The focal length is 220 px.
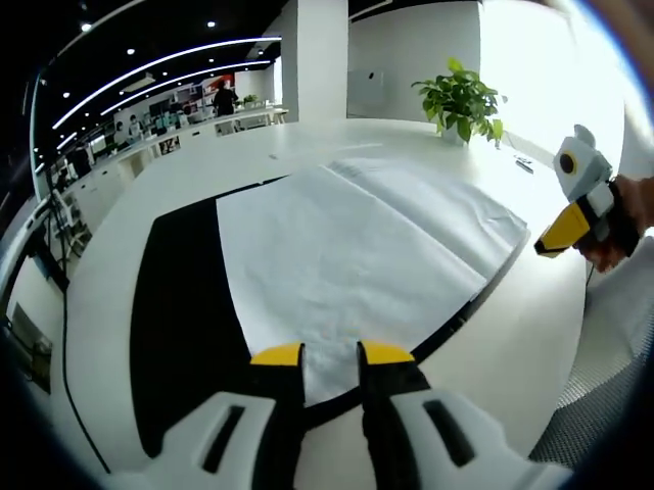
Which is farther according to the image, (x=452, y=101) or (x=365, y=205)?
(x=452, y=101)

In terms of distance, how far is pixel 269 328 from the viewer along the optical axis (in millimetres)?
133

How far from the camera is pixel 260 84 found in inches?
193.38

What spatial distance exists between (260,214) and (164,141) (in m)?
2.399

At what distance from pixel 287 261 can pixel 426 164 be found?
38.3 centimetres

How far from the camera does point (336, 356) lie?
118 millimetres

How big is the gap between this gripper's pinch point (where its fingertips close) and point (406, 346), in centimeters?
4.6

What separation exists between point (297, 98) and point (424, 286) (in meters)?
2.853

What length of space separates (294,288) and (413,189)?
0.215 m

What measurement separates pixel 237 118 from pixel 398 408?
2.547 m

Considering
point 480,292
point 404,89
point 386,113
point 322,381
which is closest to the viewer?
point 322,381

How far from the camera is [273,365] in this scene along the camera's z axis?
79 mm

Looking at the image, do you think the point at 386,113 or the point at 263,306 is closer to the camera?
the point at 263,306

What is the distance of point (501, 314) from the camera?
133mm

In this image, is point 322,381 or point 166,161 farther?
point 166,161

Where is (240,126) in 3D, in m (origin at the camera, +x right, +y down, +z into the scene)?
(-1.732, -2.319, 3.476)

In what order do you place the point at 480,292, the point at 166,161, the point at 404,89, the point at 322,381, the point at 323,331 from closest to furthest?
the point at 322,381 → the point at 323,331 → the point at 480,292 → the point at 166,161 → the point at 404,89

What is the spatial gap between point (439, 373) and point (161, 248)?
0.974 feet

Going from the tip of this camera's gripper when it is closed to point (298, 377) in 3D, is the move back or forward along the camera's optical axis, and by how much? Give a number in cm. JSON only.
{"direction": "back", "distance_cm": 4.1}

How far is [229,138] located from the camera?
710mm

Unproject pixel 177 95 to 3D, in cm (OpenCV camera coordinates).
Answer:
(-321.3, -316.0, 282.6)

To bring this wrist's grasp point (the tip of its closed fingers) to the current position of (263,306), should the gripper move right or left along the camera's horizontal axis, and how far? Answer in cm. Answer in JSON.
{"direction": "left", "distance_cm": 5.2}

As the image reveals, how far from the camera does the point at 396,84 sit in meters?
2.244

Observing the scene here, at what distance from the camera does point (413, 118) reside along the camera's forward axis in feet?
7.621

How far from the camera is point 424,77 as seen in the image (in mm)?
1877

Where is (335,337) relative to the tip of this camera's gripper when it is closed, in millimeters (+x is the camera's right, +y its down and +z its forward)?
(0, 0, 12)

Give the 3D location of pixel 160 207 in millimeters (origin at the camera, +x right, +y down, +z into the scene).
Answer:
(-291, -65, 284)
